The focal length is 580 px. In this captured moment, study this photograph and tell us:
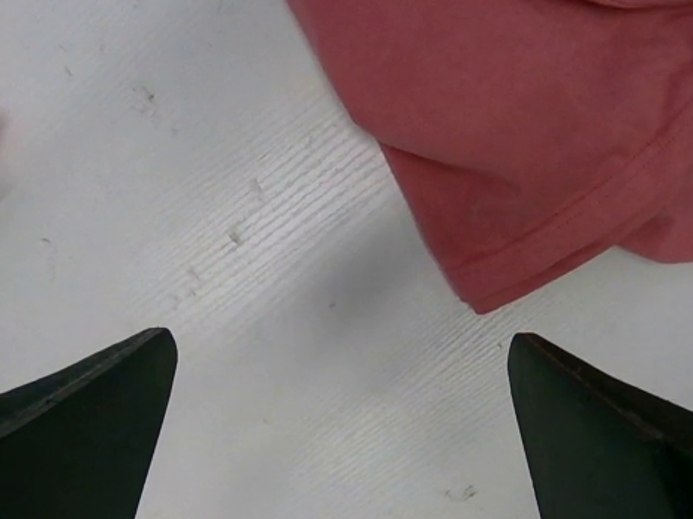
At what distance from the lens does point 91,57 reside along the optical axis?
1.004ft

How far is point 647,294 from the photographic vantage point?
0.304 m

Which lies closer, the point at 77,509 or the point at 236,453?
the point at 77,509

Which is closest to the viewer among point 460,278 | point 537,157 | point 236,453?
point 537,157

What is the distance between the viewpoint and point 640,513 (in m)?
0.078

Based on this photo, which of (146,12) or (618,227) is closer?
(618,227)

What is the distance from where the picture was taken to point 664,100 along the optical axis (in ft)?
0.851

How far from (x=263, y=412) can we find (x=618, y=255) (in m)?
0.209

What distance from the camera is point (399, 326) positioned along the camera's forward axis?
1.021 ft

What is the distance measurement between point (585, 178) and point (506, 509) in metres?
0.186

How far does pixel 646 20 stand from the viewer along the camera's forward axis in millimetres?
269

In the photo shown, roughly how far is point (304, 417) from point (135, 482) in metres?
0.195

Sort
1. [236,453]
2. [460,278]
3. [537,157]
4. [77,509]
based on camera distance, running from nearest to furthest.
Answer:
[77,509] < [537,157] < [460,278] < [236,453]

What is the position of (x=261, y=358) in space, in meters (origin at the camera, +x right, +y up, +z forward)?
(-0.046, -0.054, 0.316)

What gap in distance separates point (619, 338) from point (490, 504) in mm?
117

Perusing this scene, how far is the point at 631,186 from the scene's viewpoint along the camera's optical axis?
26.4 cm

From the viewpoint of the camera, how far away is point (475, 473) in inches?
12.46

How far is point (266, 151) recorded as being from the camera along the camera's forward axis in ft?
1.005

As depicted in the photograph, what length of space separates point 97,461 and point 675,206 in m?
0.277

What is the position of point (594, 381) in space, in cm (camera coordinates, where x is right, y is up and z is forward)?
(4.5, -2.2, 10.4)

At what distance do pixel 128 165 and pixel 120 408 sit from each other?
8.59 inches

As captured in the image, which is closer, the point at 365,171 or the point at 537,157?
the point at 537,157

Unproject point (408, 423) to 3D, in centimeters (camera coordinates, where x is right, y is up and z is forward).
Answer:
(3.4, -9.0, 31.6)
